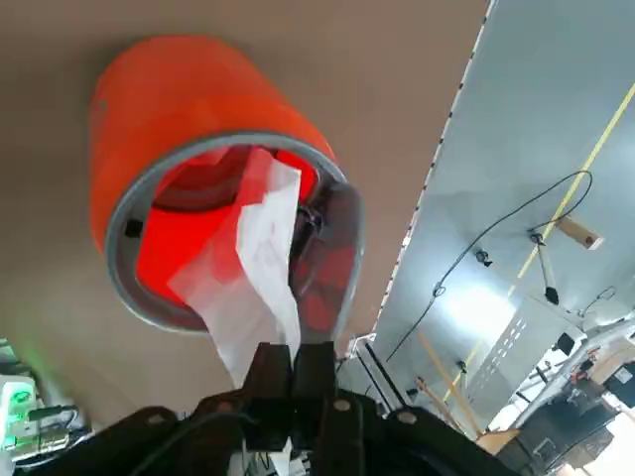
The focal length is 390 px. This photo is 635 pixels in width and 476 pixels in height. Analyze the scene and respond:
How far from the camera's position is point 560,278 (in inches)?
115.04

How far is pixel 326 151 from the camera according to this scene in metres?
0.251

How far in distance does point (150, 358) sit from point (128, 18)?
45.5 centimetres

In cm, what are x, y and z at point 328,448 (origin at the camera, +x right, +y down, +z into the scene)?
(0.2, 4.5, 8.3)

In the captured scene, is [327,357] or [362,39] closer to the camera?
[327,357]

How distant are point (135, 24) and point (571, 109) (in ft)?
6.790

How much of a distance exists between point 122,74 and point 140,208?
5.41 inches

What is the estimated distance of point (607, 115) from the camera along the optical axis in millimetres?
1962

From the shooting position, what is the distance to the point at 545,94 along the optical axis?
168.2cm

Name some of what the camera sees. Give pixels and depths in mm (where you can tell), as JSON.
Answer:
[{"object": "orange bin", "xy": [190, 130], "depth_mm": 207}, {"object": "white tissue", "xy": [249, 262]}]

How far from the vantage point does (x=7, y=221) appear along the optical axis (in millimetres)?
375

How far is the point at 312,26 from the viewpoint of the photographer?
382 millimetres

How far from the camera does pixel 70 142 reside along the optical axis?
355 mm

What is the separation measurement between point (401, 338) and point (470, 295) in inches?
21.39

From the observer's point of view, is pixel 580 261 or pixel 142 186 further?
pixel 580 261

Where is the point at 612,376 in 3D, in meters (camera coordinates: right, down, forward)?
(1.465, 0.674, 1.908)

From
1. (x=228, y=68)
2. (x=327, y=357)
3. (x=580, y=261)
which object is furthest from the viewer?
(x=580, y=261)

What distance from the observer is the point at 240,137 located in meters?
0.207
